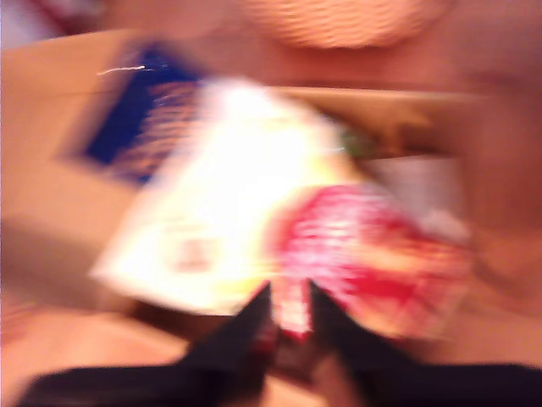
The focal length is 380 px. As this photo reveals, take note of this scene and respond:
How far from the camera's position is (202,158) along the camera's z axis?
253 millimetres

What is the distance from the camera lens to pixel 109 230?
370 mm

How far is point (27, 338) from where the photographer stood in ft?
1.14

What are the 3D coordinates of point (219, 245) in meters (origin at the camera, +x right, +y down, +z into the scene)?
(-0.034, 0.022, 0.229)

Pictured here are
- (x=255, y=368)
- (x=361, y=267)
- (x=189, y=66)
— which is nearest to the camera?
(x=255, y=368)

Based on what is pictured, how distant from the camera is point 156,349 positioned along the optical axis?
0.937 ft

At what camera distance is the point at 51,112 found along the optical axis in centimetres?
47.2

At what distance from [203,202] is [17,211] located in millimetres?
298

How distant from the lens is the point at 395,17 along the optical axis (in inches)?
12.05

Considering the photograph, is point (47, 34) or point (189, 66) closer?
point (189, 66)

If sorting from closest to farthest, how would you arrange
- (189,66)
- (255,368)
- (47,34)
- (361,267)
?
(255,368) < (361,267) < (189,66) < (47,34)

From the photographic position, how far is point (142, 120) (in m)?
0.27

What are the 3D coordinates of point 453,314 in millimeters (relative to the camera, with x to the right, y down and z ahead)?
(116, 69, 252)

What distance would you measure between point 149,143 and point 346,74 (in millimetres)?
198

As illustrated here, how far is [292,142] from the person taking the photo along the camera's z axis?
0.26 meters

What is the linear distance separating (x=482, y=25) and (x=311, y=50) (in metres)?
0.15

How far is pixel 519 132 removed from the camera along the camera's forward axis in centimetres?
28.8

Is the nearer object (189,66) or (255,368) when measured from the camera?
(255,368)

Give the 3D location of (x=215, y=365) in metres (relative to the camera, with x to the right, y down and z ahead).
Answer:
(-0.013, 0.032, 0.078)

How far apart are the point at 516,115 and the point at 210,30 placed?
1.095 feet

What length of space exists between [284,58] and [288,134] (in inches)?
6.76

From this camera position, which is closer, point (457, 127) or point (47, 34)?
point (457, 127)

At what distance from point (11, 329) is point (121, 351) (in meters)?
0.13
